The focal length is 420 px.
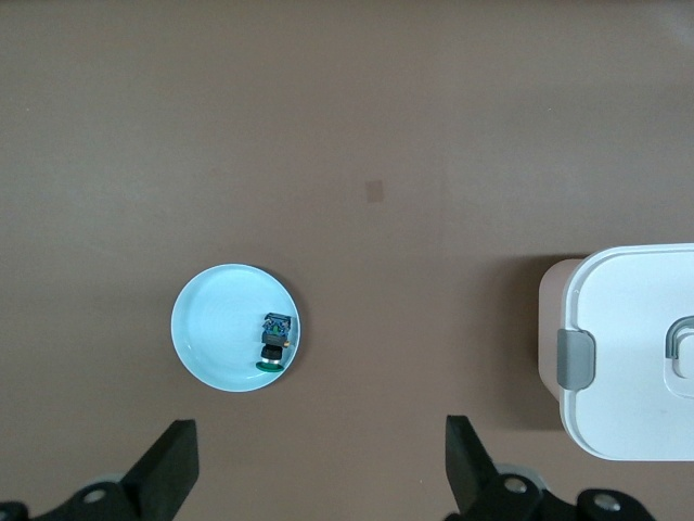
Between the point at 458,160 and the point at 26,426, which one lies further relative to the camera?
the point at 26,426

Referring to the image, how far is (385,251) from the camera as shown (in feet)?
1.955

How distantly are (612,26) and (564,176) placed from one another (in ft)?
0.674

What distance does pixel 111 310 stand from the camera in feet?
2.020

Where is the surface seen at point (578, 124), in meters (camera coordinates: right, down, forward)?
(0.313, -0.193, 0.572)

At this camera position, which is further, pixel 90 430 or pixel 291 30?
pixel 90 430

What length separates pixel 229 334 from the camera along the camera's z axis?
612mm

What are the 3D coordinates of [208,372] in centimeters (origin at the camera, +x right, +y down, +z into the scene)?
(-20.7, 15.7, 61.2)

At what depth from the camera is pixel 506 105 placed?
0.572 meters

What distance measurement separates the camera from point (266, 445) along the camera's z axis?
2.059 feet

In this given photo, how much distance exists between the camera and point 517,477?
10.6 cm

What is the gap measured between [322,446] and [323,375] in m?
0.111

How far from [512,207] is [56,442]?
76.2 cm

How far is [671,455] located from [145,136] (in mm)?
764

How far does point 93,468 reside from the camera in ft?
2.095

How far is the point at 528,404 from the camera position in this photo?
61.0 cm

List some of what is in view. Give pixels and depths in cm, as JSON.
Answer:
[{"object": "container", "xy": [634, 357], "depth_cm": 44.7}]

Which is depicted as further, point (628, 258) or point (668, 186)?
point (668, 186)
